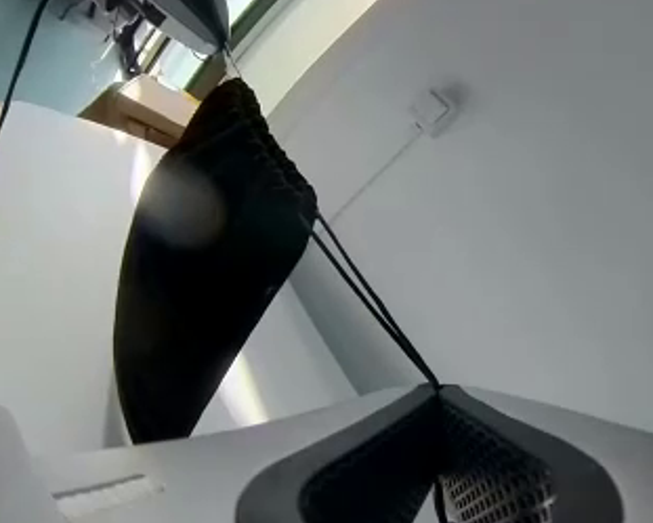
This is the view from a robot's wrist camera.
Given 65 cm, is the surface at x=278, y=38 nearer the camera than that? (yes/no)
No.
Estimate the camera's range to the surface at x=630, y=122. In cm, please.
The depth of the surface at x=630, y=122 is 40.8 cm.
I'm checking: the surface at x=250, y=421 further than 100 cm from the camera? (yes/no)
No.
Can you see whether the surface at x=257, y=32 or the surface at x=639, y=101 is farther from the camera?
Of the surface at x=257, y=32 and the surface at x=639, y=101, the camera is farther from the surface at x=257, y=32.
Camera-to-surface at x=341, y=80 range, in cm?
By my estimate, the surface at x=341, y=80 is 80.3 cm from the camera.
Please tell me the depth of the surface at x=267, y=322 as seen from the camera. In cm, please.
The camera is separated from the surface at x=267, y=322 by 65.1 cm.
